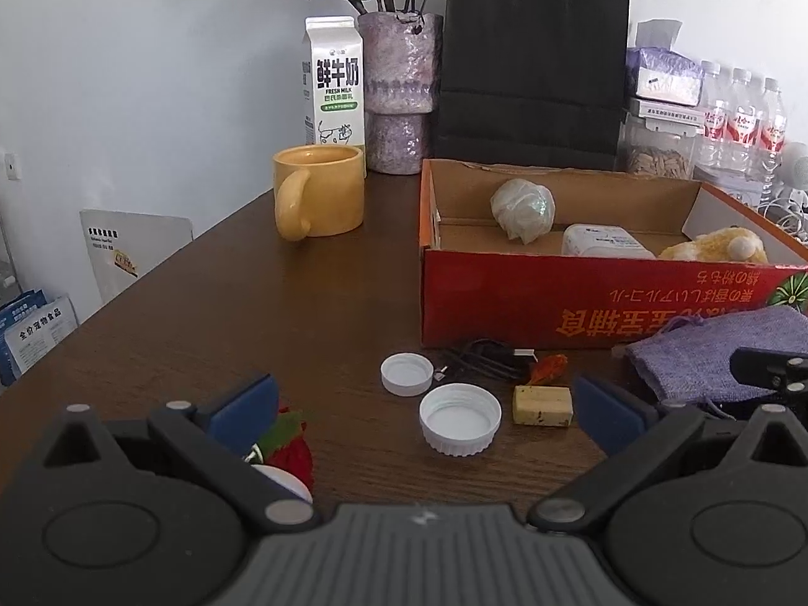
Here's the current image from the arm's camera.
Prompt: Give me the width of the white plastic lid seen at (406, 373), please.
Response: 29 millimetres.

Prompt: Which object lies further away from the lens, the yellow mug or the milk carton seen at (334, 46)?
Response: The milk carton.

